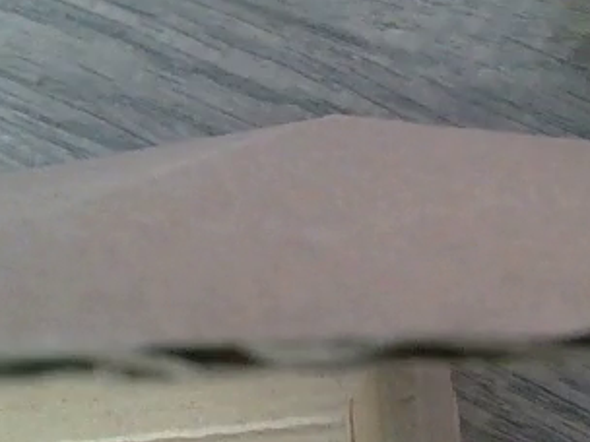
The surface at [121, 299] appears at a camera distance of 16.4 cm.
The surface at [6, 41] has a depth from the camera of 20.2 cm.
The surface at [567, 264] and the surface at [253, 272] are 6.4 cm apart.
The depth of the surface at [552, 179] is 15.3 cm.
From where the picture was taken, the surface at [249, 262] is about 16.1 cm away.
